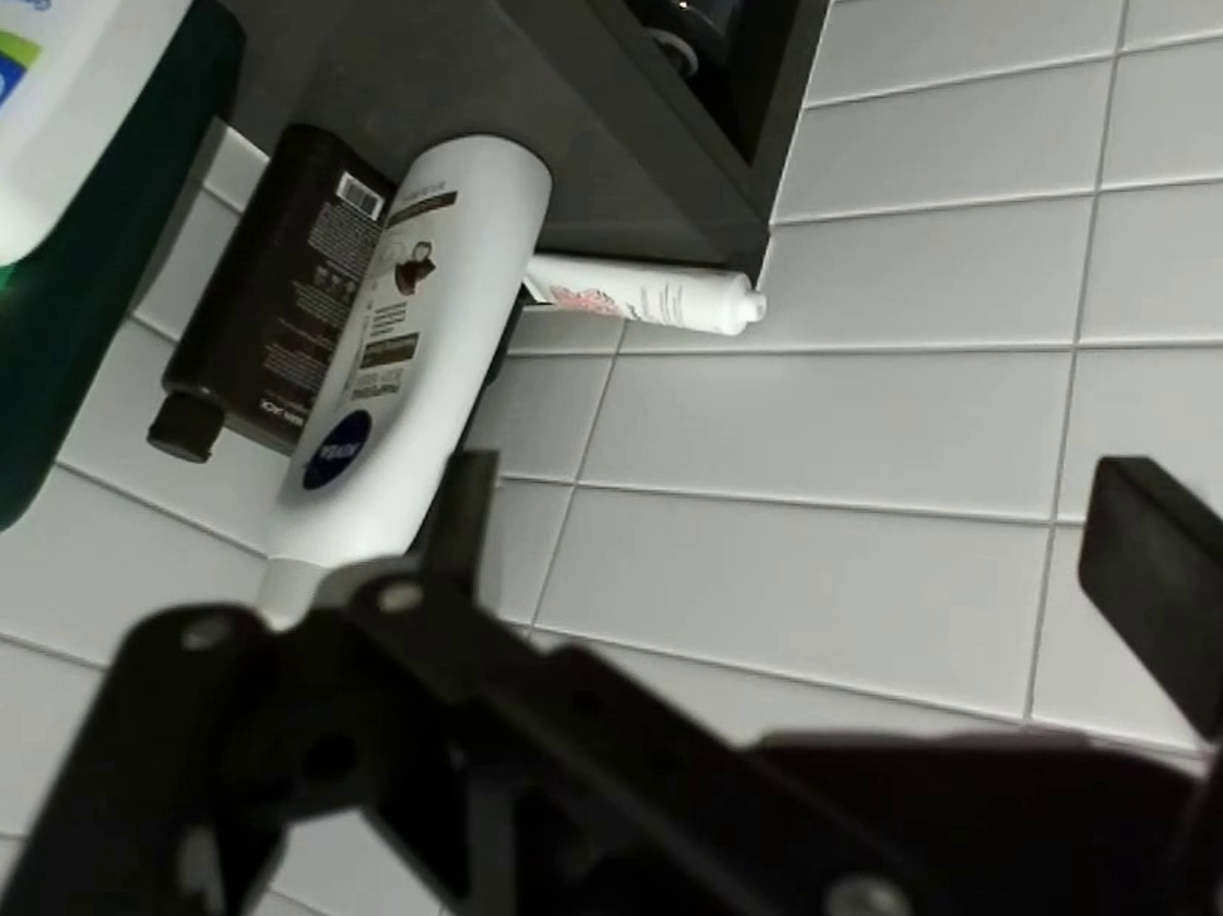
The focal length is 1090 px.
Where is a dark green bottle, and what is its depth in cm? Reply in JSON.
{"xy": [45, 353], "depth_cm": 38.1}
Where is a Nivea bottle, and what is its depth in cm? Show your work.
Position in the image: (415, 336)
Edge pixels: (324, 578), (500, 138)
Apparent size = √((500 − 324)² + (578 − 138)²) = 474 px
Real size ≈ 19.6 cm
Distance = focal length × real size ÷ apparent size = 1090 × 19.6 ÷ 474 = 45.1 cm
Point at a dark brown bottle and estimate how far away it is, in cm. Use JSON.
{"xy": [281, 278], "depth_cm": 48.7}
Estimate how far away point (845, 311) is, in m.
0.52
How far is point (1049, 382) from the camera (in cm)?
45.2
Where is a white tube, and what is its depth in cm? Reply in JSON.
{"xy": [668, 295], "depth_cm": 51.7}
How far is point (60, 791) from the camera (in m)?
0.09
